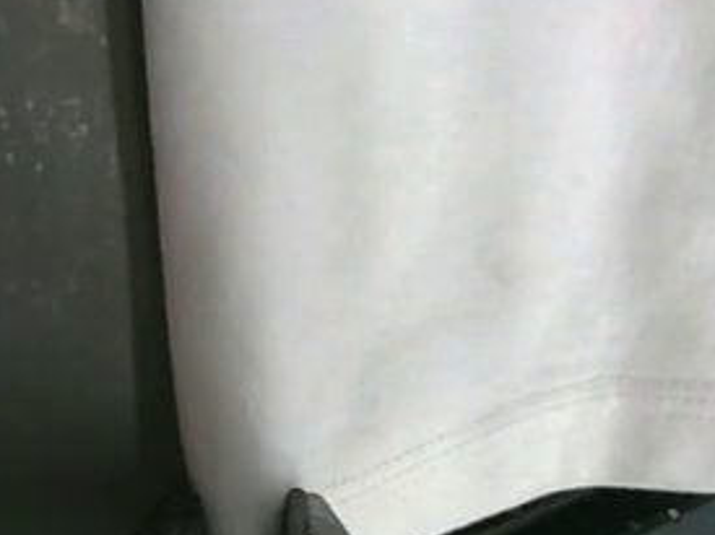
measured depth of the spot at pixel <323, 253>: 142 millimeters
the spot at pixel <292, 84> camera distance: 133 millimeters
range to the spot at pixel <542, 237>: 172 millimeters
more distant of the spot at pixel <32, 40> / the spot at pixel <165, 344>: the spot at pixel <165, 344>
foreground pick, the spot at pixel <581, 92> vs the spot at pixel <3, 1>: the spot at pixel <3, 1>
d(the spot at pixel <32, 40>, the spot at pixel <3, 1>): 5 millimeters
